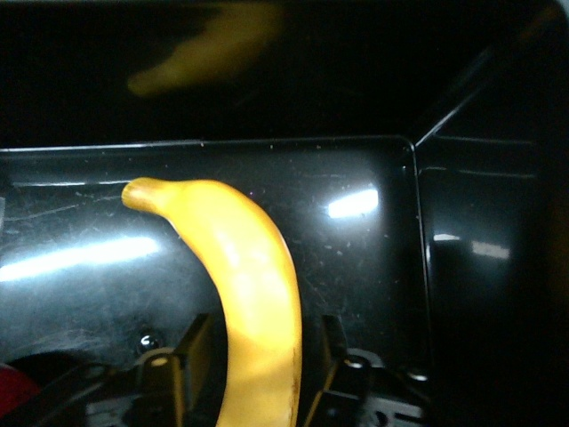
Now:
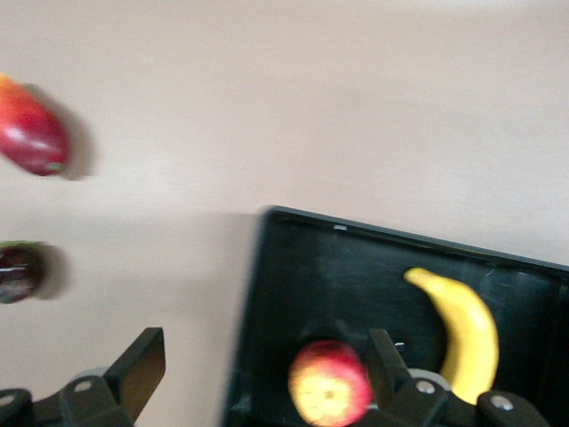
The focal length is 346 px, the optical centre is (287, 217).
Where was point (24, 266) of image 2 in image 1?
out of view
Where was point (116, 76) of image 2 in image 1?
out of view
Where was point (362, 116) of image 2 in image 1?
out of view
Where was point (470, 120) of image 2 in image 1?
out of view
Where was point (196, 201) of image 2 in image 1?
out of view
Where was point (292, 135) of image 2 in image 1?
out of view
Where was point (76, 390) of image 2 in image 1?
on the gripper
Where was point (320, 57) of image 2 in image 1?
out of view
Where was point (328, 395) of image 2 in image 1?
out of view
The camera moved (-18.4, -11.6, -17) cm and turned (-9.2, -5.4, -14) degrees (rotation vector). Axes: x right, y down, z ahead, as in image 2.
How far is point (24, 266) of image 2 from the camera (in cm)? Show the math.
Match in image 1: out of view, so can't triangulate
Estimated depth ≈ 34.7 cm
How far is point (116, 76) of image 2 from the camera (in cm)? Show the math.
Match in image 1: out of view, so can't triangulate
Estimated depth ≈ 37.6 cm
